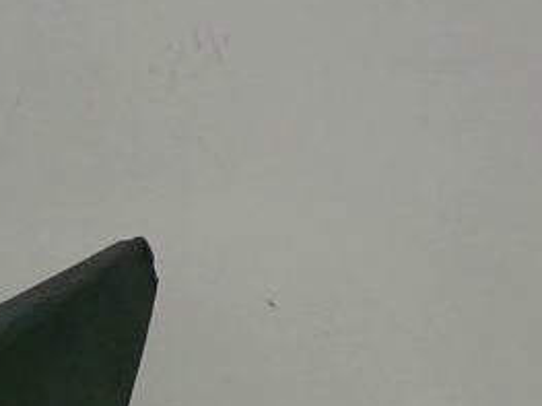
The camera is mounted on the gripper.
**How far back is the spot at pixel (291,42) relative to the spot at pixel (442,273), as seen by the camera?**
About 9.4 cm.

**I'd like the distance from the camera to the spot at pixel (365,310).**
The spot at pixel (365,310) sits about 47.3 cm away.

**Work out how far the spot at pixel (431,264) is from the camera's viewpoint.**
48.8 cm from the camera.

